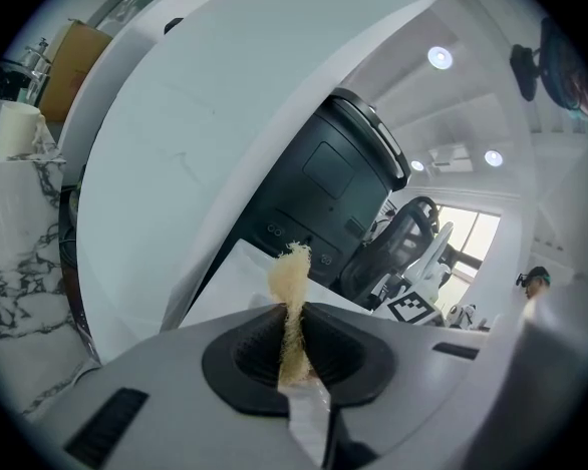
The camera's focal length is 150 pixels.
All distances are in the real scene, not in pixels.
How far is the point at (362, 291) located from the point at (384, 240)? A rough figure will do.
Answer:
Roughly 32 cm
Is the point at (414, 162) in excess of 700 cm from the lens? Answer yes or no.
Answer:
No
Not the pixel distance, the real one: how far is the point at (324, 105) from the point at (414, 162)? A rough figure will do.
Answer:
Roughly 647 cm
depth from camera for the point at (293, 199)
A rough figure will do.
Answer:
Roughly 44 cm
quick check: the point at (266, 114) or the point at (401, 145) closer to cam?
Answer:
The point at (266, 114)
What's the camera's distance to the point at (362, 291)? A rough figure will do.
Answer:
Roughly 79 cm
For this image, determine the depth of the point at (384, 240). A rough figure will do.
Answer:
Roughly 71 cm
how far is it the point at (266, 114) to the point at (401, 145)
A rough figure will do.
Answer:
Roughly 676 cm
